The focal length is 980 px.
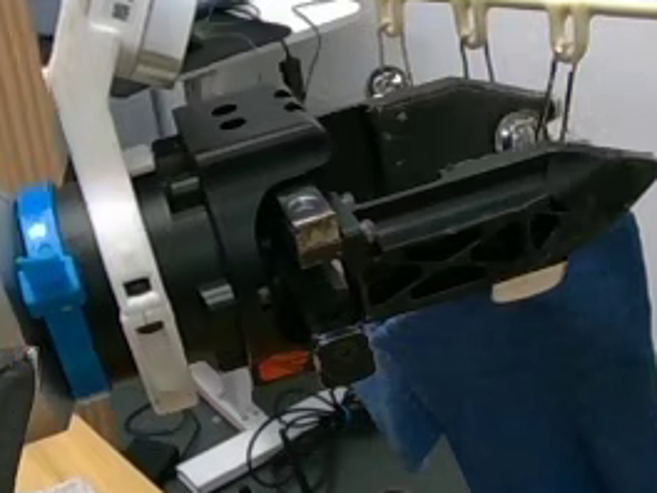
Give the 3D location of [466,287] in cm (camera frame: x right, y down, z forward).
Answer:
(2.9, 0.9, 20.9)

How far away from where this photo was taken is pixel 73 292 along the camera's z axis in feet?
0.658

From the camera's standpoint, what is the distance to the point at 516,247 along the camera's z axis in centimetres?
20.7

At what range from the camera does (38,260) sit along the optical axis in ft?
0.660

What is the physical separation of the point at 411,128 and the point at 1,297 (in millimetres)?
104

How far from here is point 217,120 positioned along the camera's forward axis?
213 mm

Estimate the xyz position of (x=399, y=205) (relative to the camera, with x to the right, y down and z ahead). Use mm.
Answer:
(14, -8, 202)

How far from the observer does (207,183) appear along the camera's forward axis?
20.2cm

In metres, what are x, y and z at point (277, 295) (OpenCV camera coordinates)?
(-0.011, 0.010, 0.208)

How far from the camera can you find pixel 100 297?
8.06 inches

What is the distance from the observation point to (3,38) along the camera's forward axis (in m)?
0.616

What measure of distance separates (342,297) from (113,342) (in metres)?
0.051

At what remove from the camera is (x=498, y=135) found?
0.754ft

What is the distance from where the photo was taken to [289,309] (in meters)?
0.208
